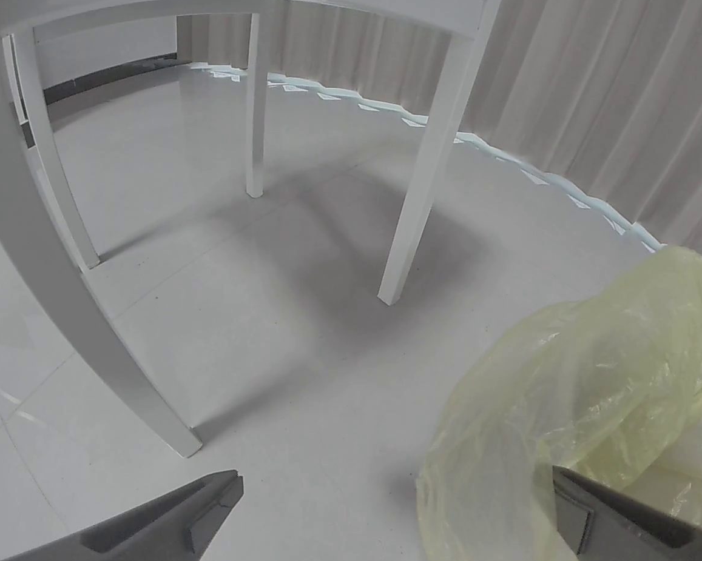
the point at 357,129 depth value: 1.067 m
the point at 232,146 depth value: 0.823 m
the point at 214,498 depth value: 0.073 m
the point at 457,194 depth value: 0.808 m
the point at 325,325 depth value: 0.432 m
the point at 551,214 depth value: 0.862 m
